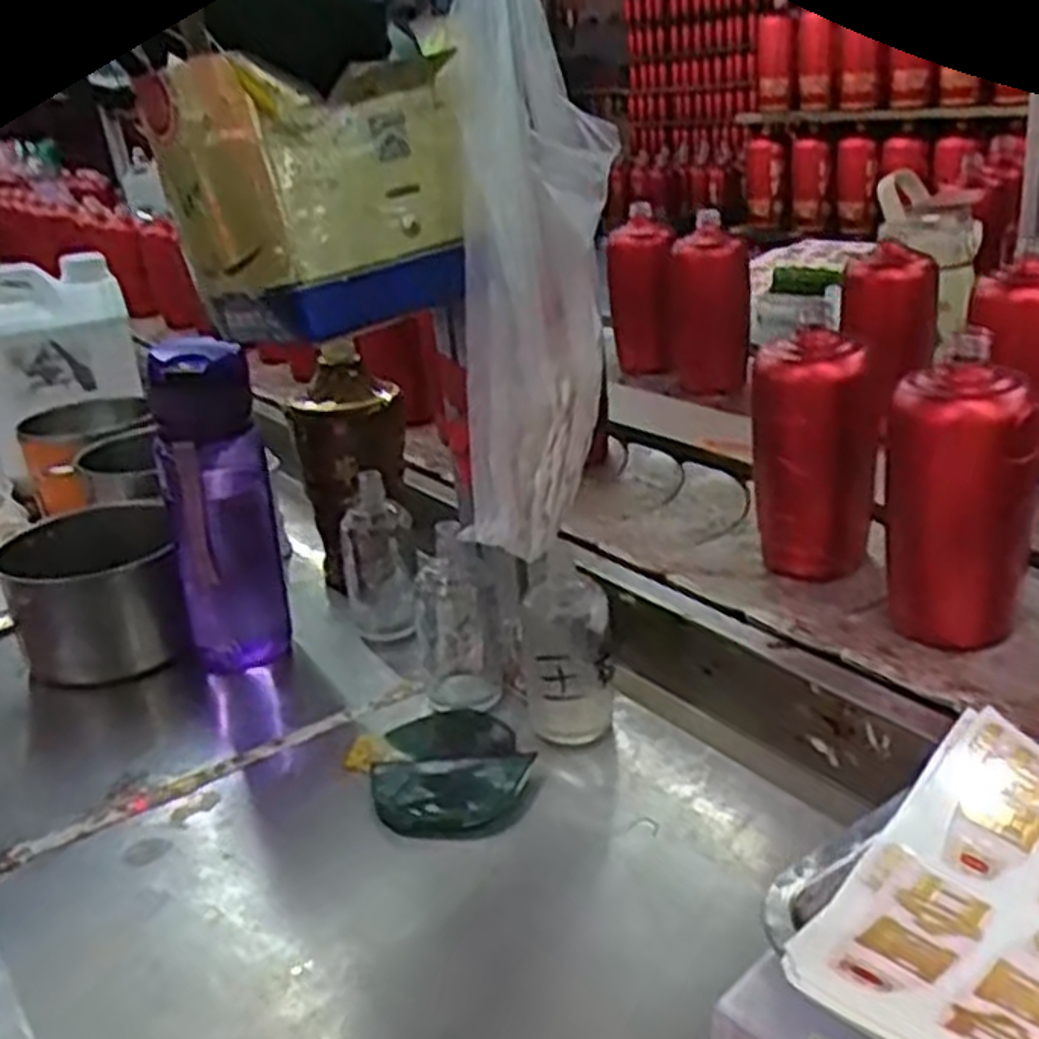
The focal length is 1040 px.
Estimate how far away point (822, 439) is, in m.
0.689
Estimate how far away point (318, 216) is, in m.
0.481
